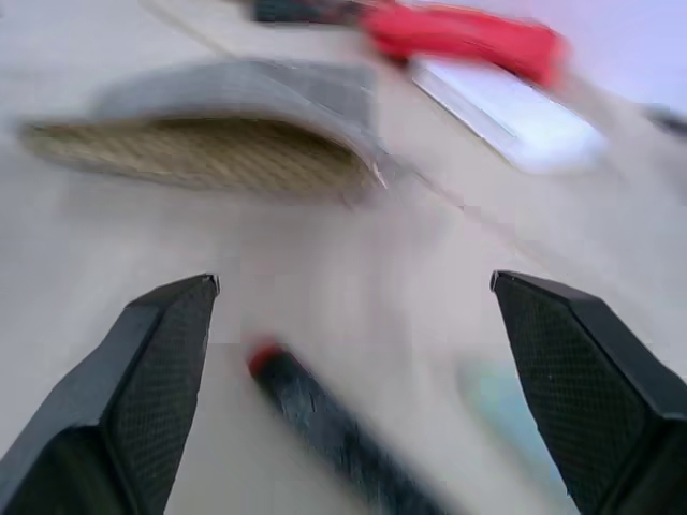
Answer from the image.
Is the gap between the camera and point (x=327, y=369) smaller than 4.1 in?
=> nope
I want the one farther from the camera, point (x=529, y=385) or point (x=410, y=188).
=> point (x=410, y=188)
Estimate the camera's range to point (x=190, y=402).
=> about 3.2 in
